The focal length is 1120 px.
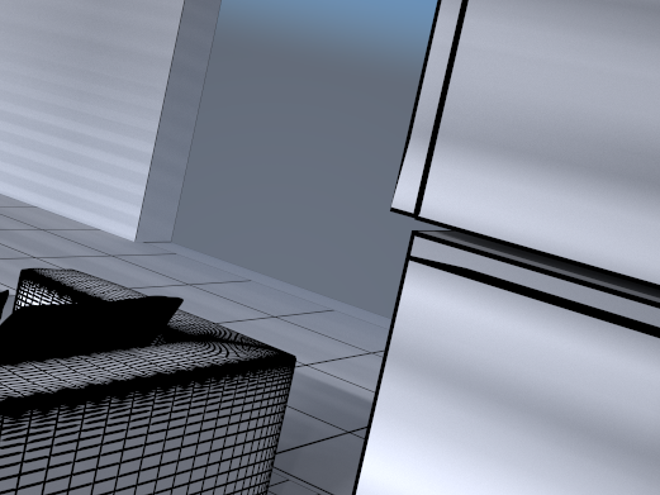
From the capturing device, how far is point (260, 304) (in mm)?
6152

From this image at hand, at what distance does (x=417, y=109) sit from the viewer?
0.90 metres

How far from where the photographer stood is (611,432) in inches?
32.2

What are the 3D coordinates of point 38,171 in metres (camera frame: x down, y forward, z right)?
(-0.52, 7.59, -2.01)

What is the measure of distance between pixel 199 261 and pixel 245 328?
1552 millimetres

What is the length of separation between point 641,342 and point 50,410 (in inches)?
66.0

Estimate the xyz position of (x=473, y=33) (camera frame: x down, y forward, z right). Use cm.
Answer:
(-17, 87, 11)

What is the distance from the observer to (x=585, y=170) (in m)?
0.82

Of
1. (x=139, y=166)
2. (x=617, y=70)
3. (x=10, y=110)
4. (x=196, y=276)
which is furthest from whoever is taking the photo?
(x=10, y=110)

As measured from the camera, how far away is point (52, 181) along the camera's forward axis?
7518 mm

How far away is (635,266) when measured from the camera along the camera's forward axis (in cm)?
80

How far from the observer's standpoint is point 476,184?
867 mm

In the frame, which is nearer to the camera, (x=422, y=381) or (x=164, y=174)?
(x=422, y=381)

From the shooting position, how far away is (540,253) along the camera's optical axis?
842 mm

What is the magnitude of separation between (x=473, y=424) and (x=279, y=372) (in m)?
2.12

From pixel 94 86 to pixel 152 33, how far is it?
0.59m

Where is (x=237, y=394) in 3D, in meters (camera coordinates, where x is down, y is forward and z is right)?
(0.37, 2.83, -0.23)

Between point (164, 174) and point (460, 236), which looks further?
point (164, 174)

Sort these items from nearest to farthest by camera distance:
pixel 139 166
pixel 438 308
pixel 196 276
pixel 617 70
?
1. pixel 617 70
2. pixel 438 308
3. pixel 196 276
4. pixel 139 166

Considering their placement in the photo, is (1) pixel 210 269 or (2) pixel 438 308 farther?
(1) pixel 210 269

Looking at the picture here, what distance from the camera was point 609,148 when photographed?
0.81 metres

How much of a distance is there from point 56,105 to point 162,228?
3.77 feet

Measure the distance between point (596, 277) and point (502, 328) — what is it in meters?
0.08
